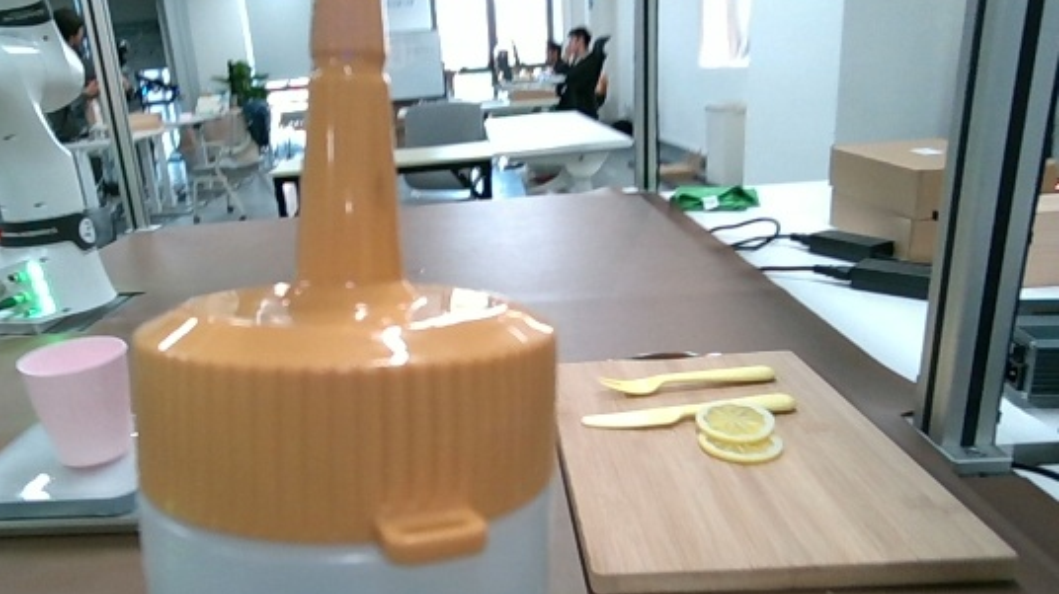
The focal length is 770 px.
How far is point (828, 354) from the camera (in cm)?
76.1
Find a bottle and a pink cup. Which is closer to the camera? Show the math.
Bottle: pixel (344, 423), depth ≈ 7.2 cm
Pink cup: pixel (74, 377), depth ≈ 54.5 cm
Comparison: 7.2 < 54.5
Answer: bottle
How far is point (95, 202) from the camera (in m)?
1.138
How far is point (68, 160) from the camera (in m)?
1.076
